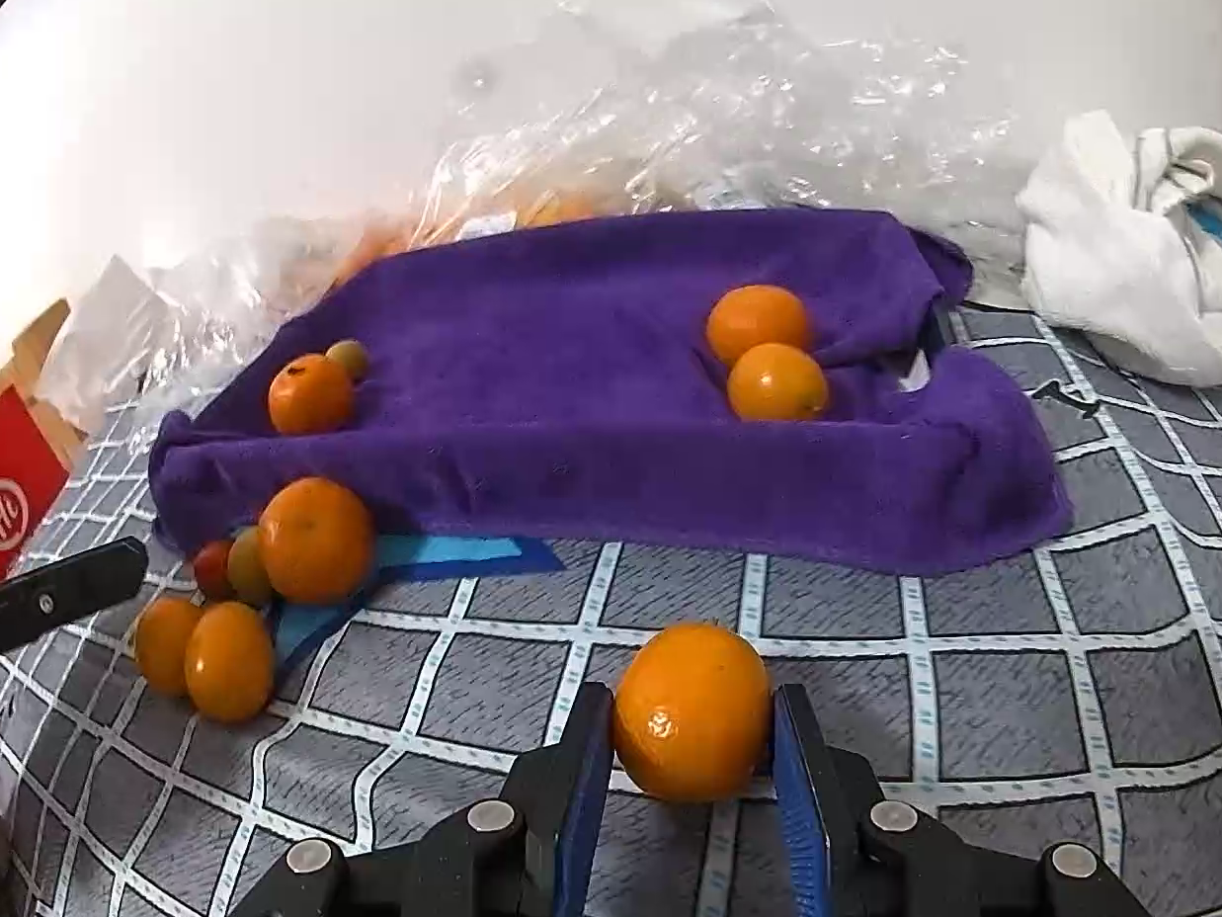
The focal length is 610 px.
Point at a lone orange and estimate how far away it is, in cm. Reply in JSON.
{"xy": [692, 711], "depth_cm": 10.5}
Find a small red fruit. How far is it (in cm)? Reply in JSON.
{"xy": [213, 568], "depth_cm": 17.5}
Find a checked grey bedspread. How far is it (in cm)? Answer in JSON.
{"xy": [1026, 714], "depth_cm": 12.2}
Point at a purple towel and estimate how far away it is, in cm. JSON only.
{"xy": [582, 428], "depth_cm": 16.2}
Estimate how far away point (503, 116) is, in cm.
35.9
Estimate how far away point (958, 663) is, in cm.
13.6
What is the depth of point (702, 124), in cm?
34.5
